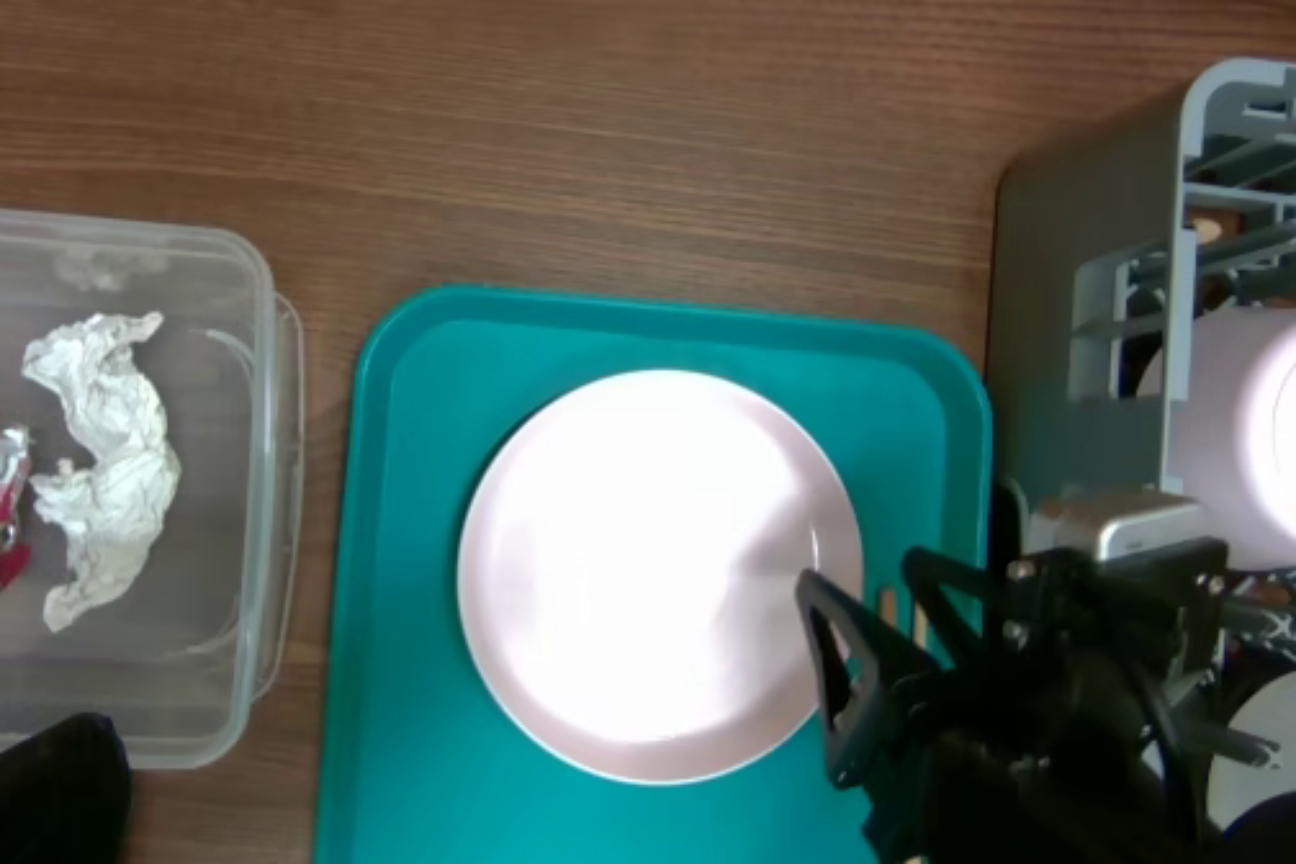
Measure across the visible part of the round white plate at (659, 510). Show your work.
Physical size ≈ 18.6 cm
Opposite edges: (582, 768), (727, 383)
Size in the image = √((727 - 582)² + (768 - 383)²) = 411 px
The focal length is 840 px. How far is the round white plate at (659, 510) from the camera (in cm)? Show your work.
Depth = focal length × physical size / size in the image = 840 × 18.6 / 411 = 38.0 cm
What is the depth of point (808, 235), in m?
0.413
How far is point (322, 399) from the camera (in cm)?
39.1
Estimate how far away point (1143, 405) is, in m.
0.326
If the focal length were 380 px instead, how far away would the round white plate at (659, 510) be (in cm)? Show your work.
Depth = focal length × physical size / size in the image = 380 × 18.6 / 411 = 17.2 cm
